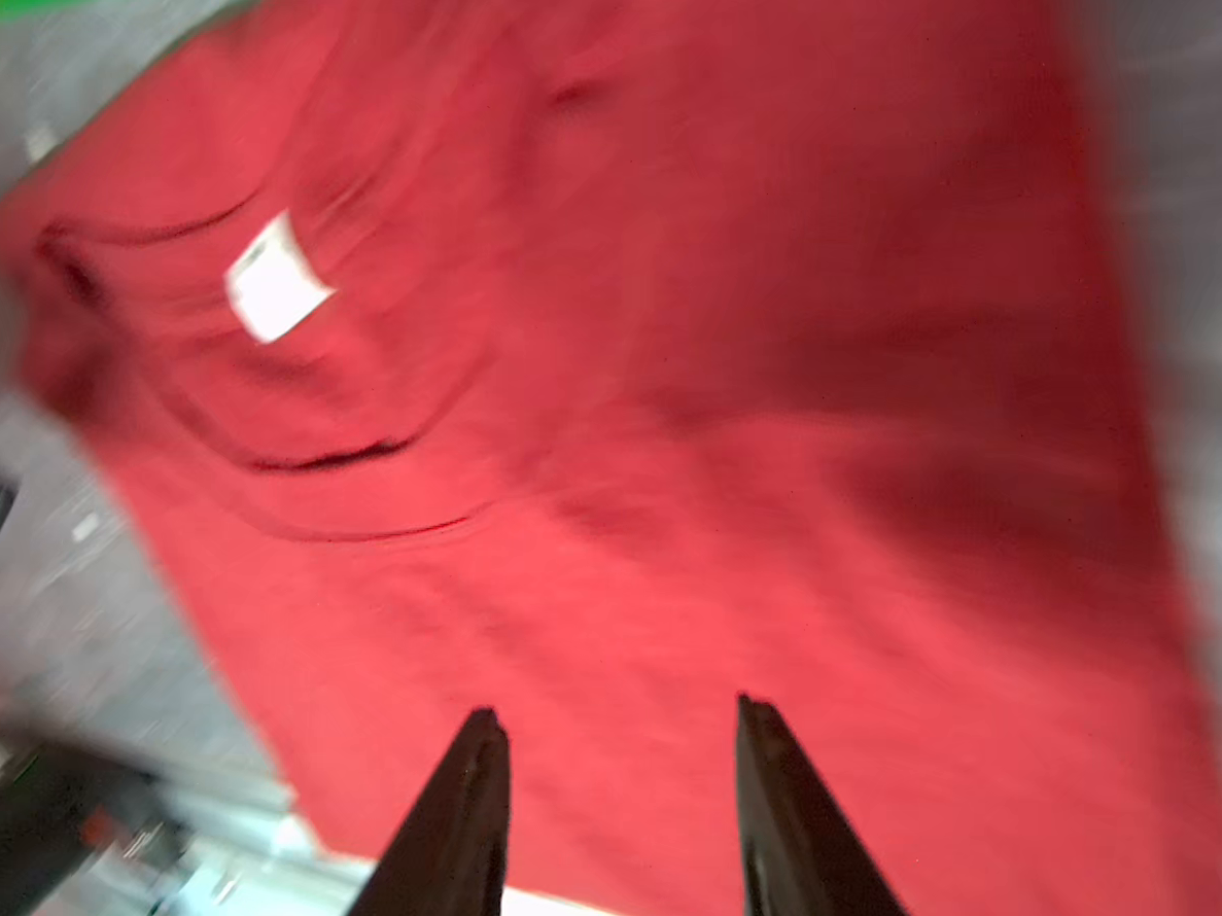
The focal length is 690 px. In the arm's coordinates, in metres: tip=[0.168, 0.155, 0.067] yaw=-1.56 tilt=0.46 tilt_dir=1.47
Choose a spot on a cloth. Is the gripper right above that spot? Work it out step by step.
Cloth: at (703, 283)
Where the gripper would land: (731, 531)
Error right in the image ≈ -0.009 m
Error up in the image ≈ 0.047 m
Image right, in the arm's axes = (cos(yaw), sin(yaw)) = (cos(-1.56), sin(-1.56)) = (0.011, -1.000)
Image up, in the arm's axes = (-sin(yaw), cos(yaw)) = (1.000, 0.011)
Move = error right × image right + error up × image up = -0.009 × (0.011, -1.000) + 0.047 × (1.000, 0.011) = (0.047, 0.010) m
Goal = tip + move = (0.168, 0.155) + (0.047, 0.010) = (0.215, 0.165) m
Length of the move = √(0.047² + 0.010²) = 0.048 m
Lined up (within 0.02 m)? 0.048 ≥ 0.02, so no
